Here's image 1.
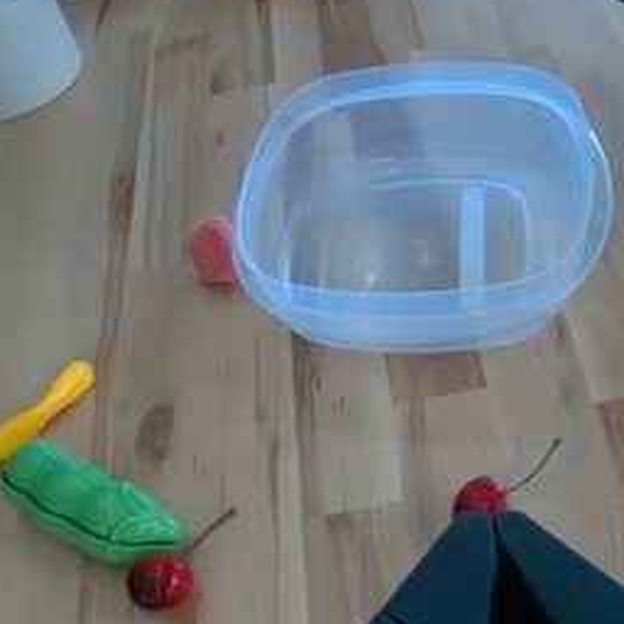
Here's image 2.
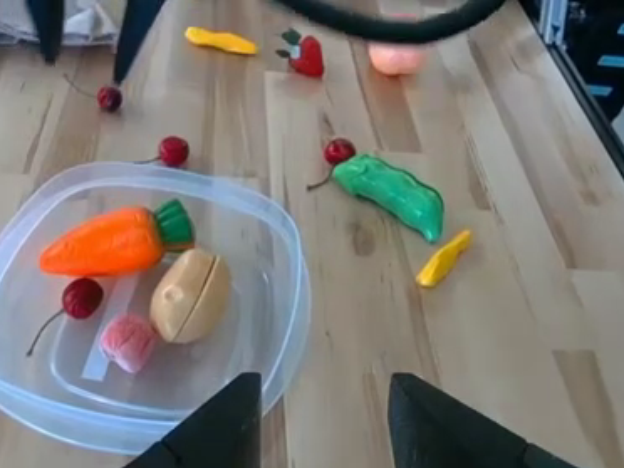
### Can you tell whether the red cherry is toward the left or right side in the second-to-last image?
left

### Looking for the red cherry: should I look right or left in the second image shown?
left

